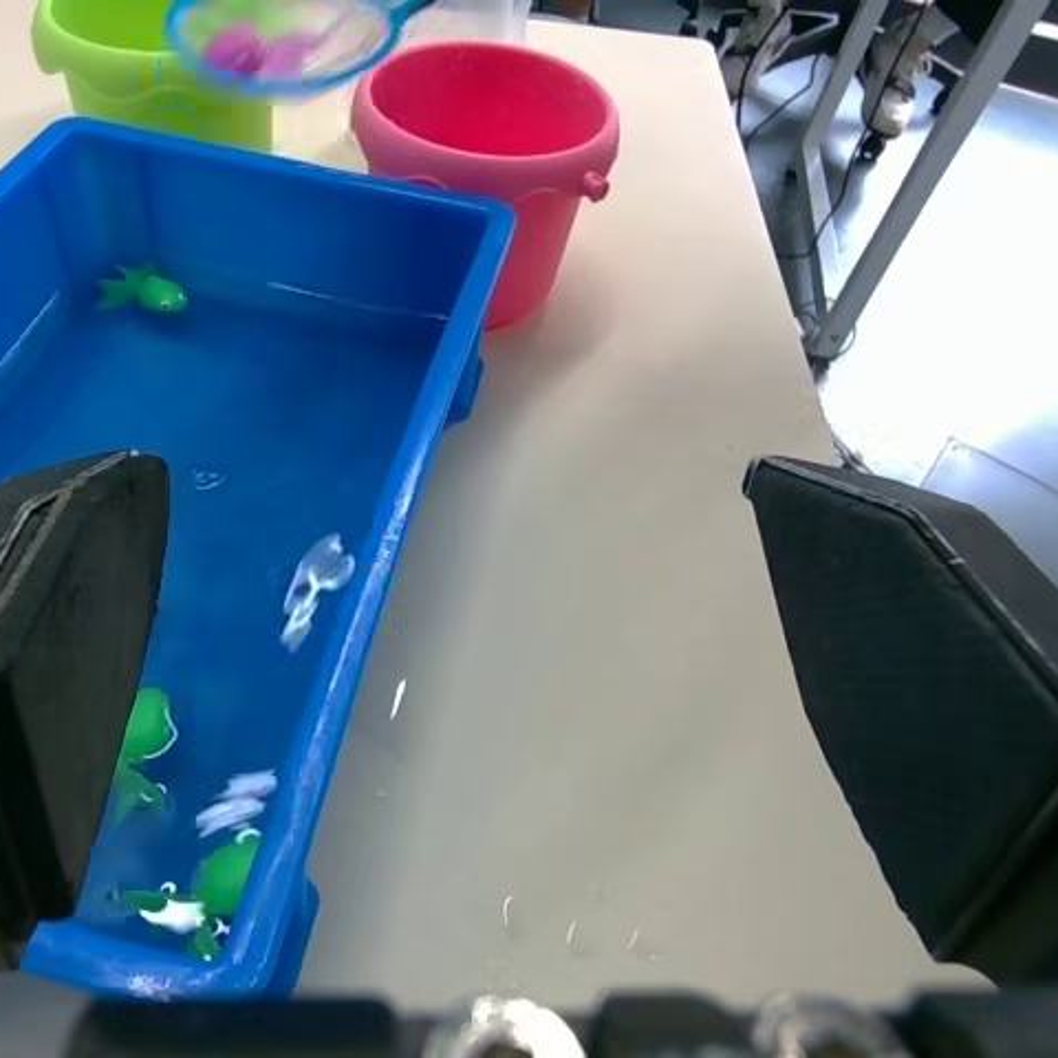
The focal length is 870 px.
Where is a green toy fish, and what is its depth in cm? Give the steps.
Pixel: (159, 296)
Opposite edges: (99, 285), (183, 291)
Size in the image = sqrt((183 - 99)^2 + (291 - 285)^2) = 84 px
Real size ≈ 3.7 cm
Depth = focal length * real size / size in the image = 870 * 3.7 / 84 = 38.3 cm
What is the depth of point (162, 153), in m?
0.355
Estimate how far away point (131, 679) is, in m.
0.085
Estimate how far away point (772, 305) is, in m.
0.455
